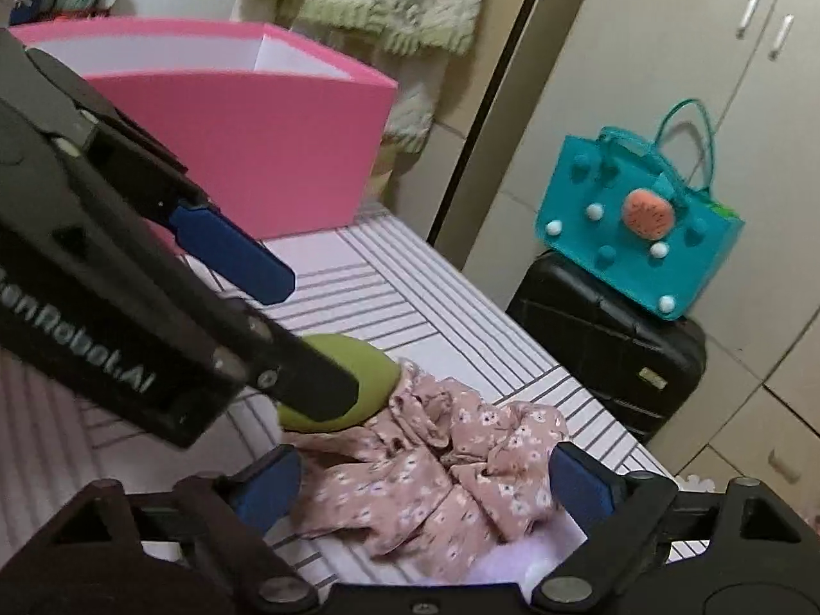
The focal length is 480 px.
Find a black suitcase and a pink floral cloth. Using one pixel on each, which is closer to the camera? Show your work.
Black suitcase: pixel (640, 364), depth ≈ 69.4 cm
Pink floral cloth: pixel (447, 474), depth ≈ 16.5 cm
Depths: 16.5 < 69.4
Answer: pink floral cloth
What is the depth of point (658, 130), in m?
0.736
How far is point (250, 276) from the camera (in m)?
0.166
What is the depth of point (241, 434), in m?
0.178
